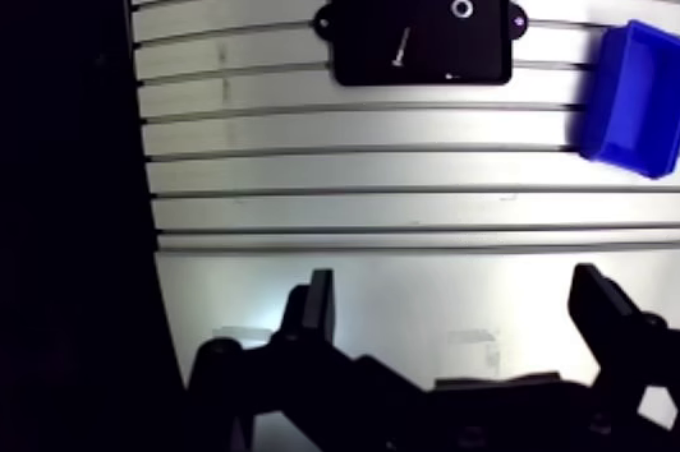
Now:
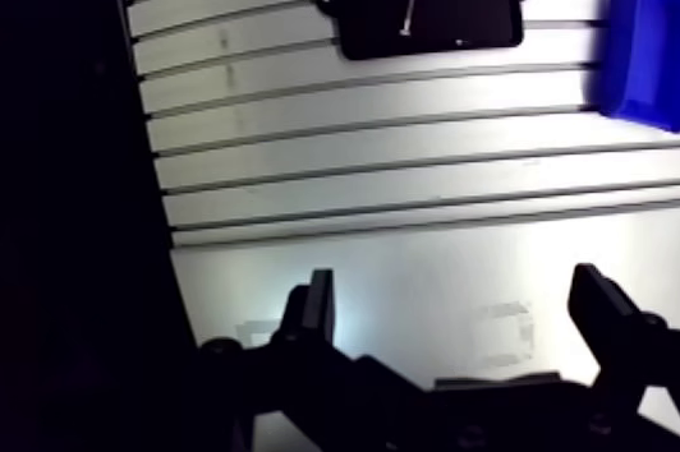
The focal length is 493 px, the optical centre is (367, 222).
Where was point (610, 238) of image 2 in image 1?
hidden
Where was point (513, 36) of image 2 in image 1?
[502, 74]
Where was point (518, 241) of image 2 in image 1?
[491, 272]
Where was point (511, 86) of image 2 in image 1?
[497, 122]
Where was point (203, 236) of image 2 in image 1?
[188, 242]
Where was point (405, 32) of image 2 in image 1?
[397, 63]
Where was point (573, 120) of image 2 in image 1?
[553, 159]
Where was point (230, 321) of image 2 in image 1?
[209, 327]
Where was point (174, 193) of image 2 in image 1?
[163, 197]
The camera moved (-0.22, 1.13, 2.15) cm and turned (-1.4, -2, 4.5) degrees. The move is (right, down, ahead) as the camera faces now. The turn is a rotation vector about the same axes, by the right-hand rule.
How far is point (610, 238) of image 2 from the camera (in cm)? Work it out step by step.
In image 1: hidden, so can't triangulate
Depth: about 56.4 cm
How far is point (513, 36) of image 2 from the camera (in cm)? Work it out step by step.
In image 1: (502, 74)
Lens distortion: too large to triangulate
Depth: about 49.7 cm
